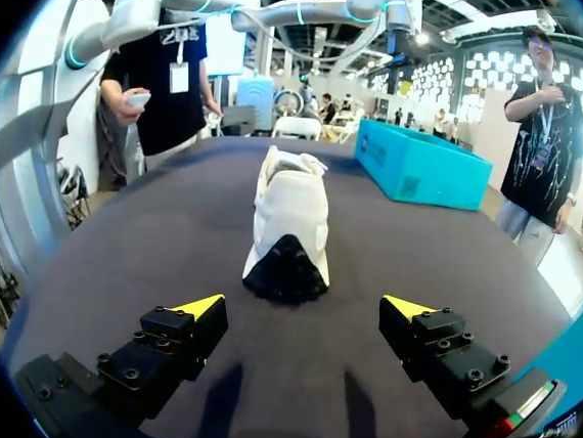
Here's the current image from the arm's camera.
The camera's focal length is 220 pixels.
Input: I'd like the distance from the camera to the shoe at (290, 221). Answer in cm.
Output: roughly 16.9 cm
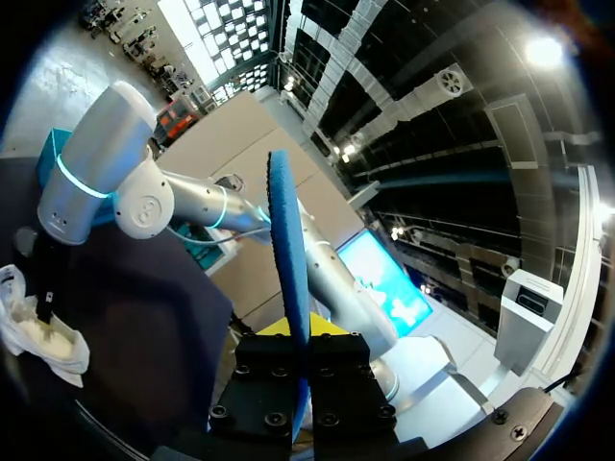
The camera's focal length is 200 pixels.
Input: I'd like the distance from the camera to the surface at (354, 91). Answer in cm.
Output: roughly 480.4 cm
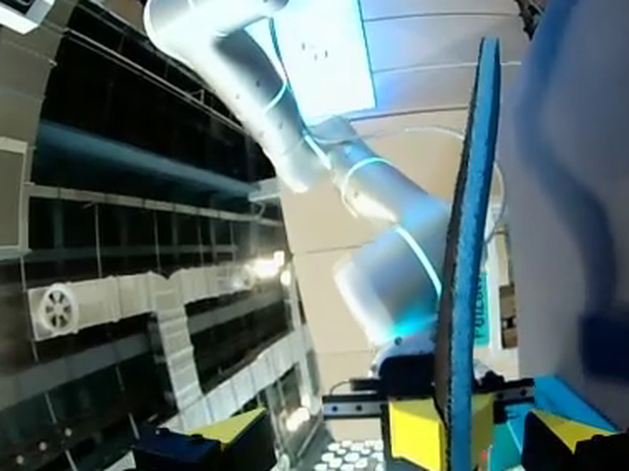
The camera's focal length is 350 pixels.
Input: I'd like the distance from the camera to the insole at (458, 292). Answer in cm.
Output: roughly 8.4 cm
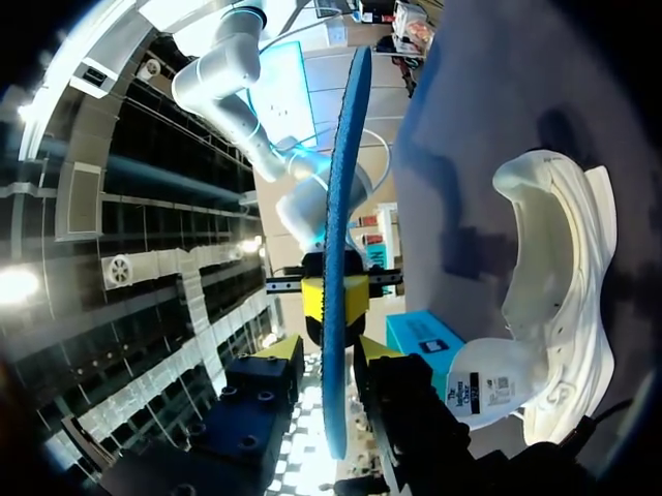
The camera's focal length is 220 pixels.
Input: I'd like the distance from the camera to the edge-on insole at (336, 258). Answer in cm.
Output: roughly 8.6 cm
